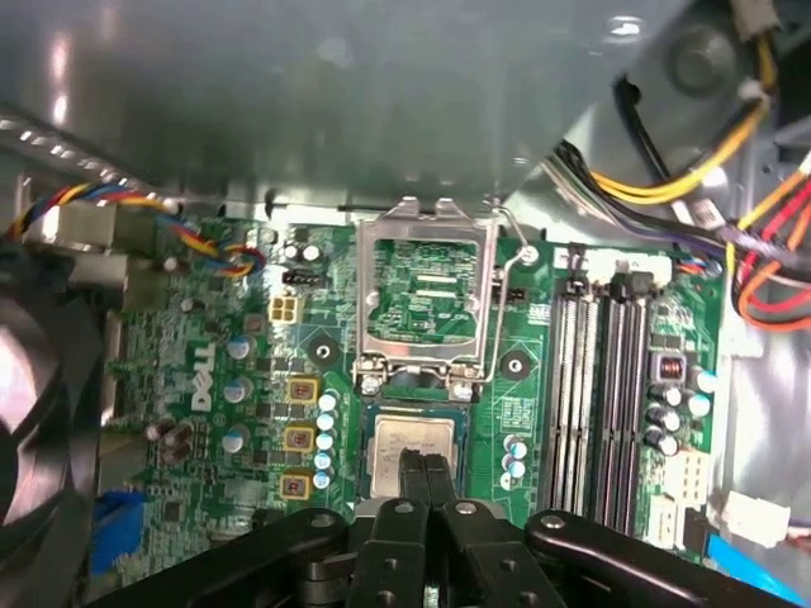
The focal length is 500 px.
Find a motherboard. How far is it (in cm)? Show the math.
Pixel: (550, 366)
Edge pixels: (117, 399), (712, 372)
Size in pixels = √((712 - 117)² + (399 - 372)²) = 596 px
True size ≈ 23.0 cm
Distance = focal length · true size / size in pixels = 500 · 23.0 / 596 = 19.3 cm
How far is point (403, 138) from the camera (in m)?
0.118
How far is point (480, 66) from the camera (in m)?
0.081
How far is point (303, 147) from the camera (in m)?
0.130
